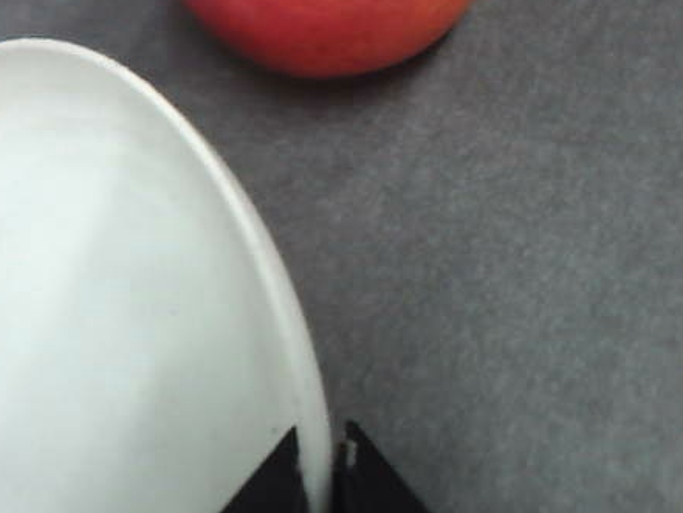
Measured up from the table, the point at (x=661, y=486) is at 0.00m.
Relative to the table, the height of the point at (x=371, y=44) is 0.03m.
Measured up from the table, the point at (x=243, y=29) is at 0.04m.
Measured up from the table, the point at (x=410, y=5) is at 0.04m.
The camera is 0.17m above the table.
